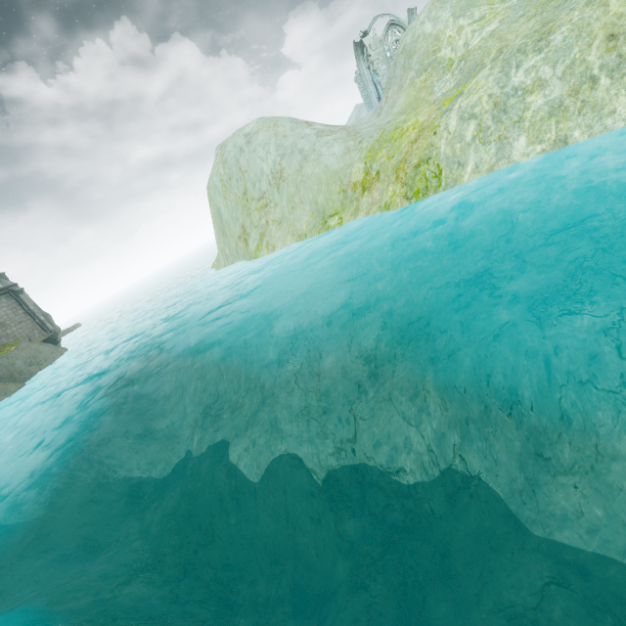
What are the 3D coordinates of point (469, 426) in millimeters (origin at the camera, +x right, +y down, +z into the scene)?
(4412, 3223, 8852)

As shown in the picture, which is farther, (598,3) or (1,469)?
(1,469)

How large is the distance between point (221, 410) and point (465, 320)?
1407 cm

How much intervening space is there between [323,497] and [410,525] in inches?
127

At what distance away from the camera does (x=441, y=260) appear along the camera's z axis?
37.1 feet

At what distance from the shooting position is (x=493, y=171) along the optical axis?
10852 mm

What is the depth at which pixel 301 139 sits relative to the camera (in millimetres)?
19516

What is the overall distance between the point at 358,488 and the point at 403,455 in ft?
8.09

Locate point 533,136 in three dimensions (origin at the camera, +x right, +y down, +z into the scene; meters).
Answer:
(7.11, -5.69, 10.09)

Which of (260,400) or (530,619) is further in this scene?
(260,400)

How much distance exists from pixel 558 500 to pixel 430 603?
4.49 m

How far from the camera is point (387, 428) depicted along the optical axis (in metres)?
11.1

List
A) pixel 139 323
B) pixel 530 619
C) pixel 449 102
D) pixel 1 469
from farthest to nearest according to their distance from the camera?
pixel 139 323
pixel 1 469
pixel 449 102
pixel 530 619

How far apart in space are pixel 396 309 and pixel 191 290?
38.9m

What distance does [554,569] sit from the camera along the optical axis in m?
6.54

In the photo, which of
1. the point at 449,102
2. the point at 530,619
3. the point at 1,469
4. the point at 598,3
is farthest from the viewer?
the point at 1,469

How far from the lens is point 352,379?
12930 mm

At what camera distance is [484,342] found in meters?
8.16

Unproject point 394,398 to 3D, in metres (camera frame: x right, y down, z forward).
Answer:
(2.87, 3.01, 10.99)

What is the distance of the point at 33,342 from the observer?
2614 cm

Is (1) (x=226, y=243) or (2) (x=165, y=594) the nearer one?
(2) (x=165, y=594)

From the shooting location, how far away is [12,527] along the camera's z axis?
14.1 metres

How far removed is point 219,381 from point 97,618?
11710 millimetres
